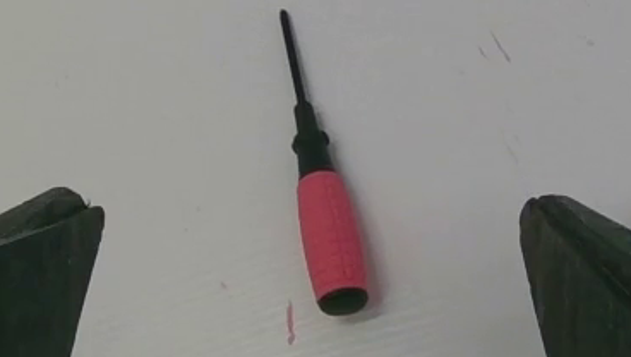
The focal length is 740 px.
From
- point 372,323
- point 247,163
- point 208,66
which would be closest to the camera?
point 372,323

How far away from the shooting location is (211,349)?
0.941 feet

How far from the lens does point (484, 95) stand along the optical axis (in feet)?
0.99

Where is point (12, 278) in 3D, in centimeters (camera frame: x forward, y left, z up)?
(11.1, 4.5, -1.5)

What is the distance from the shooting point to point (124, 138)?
35.1 cm

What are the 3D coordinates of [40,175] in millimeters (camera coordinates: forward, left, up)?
(354, 131, 2)

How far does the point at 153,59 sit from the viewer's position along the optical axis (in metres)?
0.37

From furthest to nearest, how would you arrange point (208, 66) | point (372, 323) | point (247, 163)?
point (208, 66) > point (247, 163) > point (372, 323)

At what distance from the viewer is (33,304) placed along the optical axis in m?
0.12

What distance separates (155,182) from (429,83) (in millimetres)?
129

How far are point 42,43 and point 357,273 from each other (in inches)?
9.36

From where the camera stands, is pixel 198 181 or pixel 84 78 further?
pixel 84 78

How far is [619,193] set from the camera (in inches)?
10.53

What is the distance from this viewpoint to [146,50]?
374mm

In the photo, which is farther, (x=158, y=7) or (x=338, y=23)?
(x=158, y=7)

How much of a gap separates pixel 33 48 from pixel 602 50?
292 mm

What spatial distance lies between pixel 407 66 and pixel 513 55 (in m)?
0.04

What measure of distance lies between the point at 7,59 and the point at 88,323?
175mm

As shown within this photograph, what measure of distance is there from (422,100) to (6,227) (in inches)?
8.62

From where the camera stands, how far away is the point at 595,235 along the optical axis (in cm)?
11.5

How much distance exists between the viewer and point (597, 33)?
0.987ft

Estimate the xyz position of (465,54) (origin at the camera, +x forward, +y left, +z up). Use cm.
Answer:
(31.6, -6.5, 5.4)

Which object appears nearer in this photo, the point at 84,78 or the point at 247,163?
the point at 247,163
